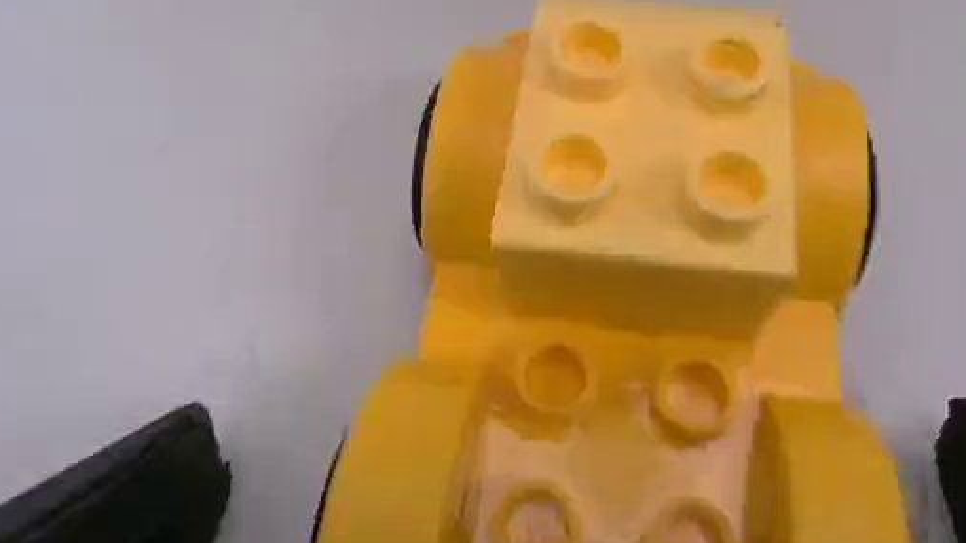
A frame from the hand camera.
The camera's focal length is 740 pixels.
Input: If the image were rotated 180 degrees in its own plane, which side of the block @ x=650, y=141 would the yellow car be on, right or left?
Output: Right.
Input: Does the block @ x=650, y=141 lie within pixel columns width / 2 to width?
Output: Yes.
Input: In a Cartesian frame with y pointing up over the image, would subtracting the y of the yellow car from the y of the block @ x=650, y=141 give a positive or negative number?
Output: Positive.
